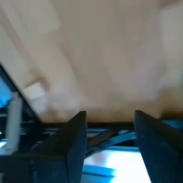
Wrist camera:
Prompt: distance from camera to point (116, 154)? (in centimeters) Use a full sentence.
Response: In camera coordinates, point (116, 154) has a depth of 38.6 cm.

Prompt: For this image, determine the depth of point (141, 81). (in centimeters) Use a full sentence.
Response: The estimated depth of point (141, 81) from the camera is 27.0 cm.

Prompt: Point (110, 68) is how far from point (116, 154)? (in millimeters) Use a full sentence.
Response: The segment joining point (116, 154) and point (110, 68) has a length of 218 mm.

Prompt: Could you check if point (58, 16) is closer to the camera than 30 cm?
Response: Yep.

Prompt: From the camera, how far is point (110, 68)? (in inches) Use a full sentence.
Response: The range from the camera to point (110, 68) is 10.9 in.

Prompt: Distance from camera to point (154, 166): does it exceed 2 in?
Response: Yep.

